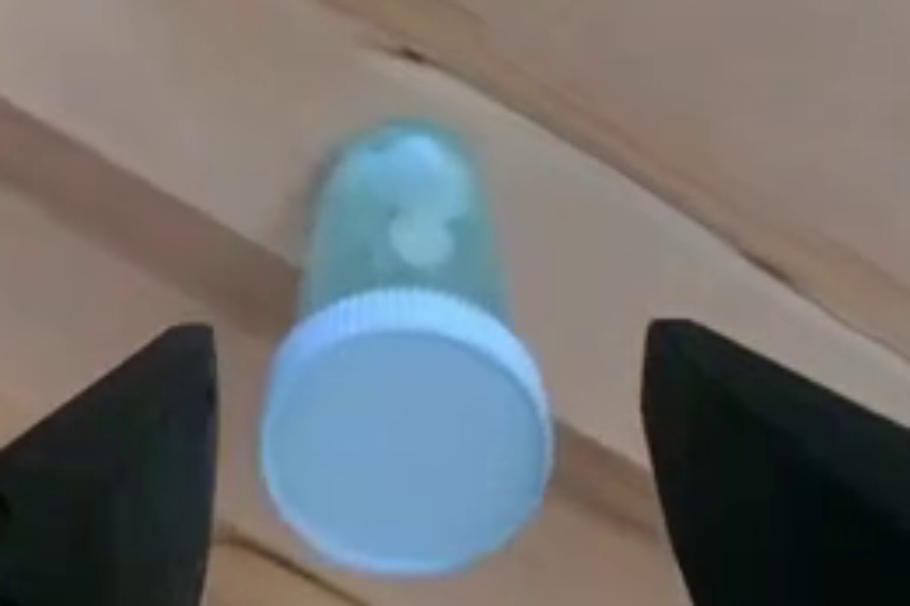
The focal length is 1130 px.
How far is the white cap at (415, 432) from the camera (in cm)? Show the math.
True span ≈ 2.5 cm
Edge pixels: (264, 432), (551, 432)
Span in the image = 551 − 264 = 287 px
Depth = focal length × true span ÷ span in the image = 1130 × 2.5 ÷ 287 = 9.8 cm
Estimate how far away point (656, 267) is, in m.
0.159
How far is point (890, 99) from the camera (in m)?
0.149
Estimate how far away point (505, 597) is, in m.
0.180
